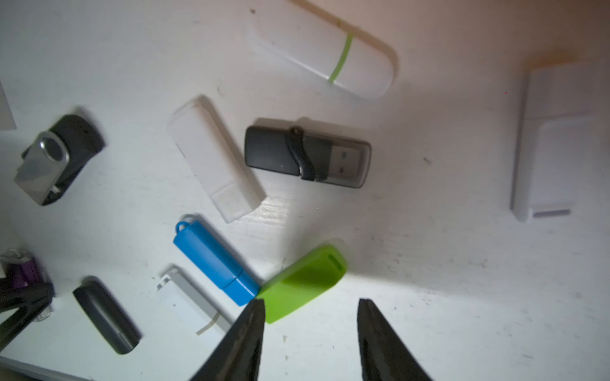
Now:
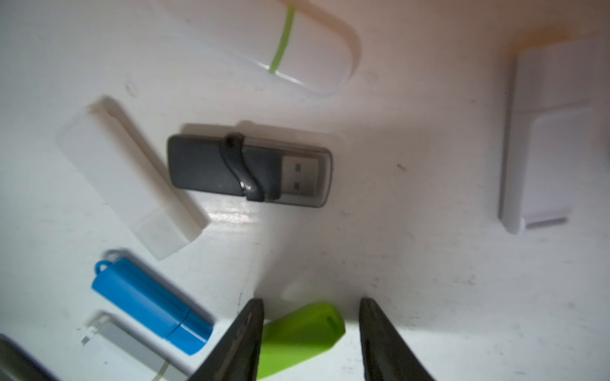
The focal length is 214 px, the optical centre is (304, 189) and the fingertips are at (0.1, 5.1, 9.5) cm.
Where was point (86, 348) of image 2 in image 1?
[159, 293]
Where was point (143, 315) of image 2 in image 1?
[208, 268]
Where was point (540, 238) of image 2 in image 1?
[547, 229]
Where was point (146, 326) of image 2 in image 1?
[209, 278]
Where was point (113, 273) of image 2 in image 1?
[190, 232]
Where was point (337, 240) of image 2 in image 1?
[368, 218]
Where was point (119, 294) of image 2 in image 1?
[192, 249]
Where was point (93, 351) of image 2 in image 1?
[165, 295]
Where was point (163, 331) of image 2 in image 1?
[221, 283]
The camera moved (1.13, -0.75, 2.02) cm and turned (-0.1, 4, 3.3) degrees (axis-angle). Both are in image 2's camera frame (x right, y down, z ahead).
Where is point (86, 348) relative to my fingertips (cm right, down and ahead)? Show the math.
In image 1: (159, 293)
Lens distortion: small
With the camera's turn undone = (159, 293) rotated by (0.1, -4, -3.3) degrees = (143, 307)
Disparity in x = 143 - 86 = 57 px
Pixels from centre = 143 - 304 = -161 px
Depth = (focal length · move right - pixels from centre · move ahead) / disparity = (214 · 1.13 - (-161) · 2.02) / 57 = (241.82 - (-325.22)) / 57 = 567.04 / 57 = 9.9 cm
Right of the camera ≈ -10.0 cm
Down from the camera ≈ 6.9 cm
Offset = (right, down, depth) - fingertips = (-10.0, 6.9, 9.9) - (0.1, 5.1, 9.5) = (-10.1, 1.8, 0.4) cm
Between the fingers? no
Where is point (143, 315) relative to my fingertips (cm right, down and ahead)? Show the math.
In image 1: (208, 268)
Lens distortion: small
With the camera's turn undone = (208, 268) rotated by (0.1, -4, -3.3) degrees = (194, 276)
Disparity in x = 194 - 143 = 51 px
Pixels from centre = 194 - 304 = -110 px
Depth = (focal length · move right - pixels from centre · move ahead) / disparity = (214 · 1.13 - (-110) · 2.02) / 51 = (241.82 - (-222.2)) / 51 = 464.02 / 51 = 9.1 cm
Right of the camera ≈ -6.9 cm
Down from the camera ≈ 5.0 cm
Offset = (right, down, depth) - fingertips = (-6.9, 5.0, 9.1) - (0.1, 5.1, 9.5) = (-7.0, -0.1, -0.4) cm
Between the fingers? no
